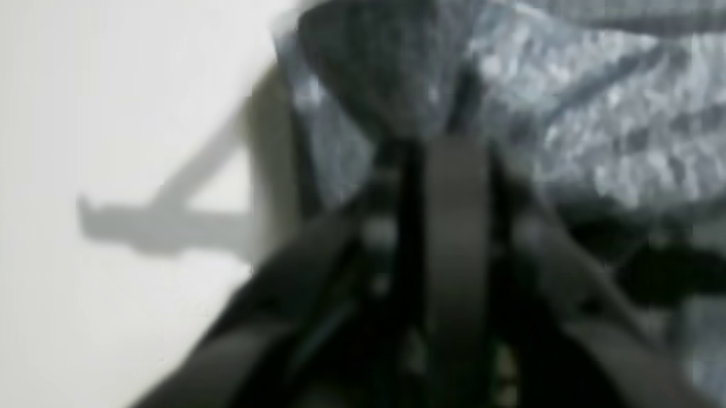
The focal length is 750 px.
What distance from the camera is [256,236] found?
0.228 m

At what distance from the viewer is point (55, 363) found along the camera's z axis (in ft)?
0.852

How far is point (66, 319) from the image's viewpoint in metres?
0.256

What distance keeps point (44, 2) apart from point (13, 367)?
12.1 cm

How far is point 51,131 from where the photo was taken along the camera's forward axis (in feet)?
0.815

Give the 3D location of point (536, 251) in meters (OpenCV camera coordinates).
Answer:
(0.023, 0.006, 0.095)

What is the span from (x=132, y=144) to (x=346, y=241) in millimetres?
155

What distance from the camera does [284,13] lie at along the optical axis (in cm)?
21.7

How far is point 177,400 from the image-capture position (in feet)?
0.243

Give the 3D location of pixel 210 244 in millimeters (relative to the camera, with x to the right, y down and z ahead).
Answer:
(-46, 13, 234)

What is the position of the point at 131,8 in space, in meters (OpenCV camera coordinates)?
(-0.067, -0.057, 0.233)

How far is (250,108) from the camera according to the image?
22.4cm

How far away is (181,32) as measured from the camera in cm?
22.9

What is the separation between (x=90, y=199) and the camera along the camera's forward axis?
24.7 cm
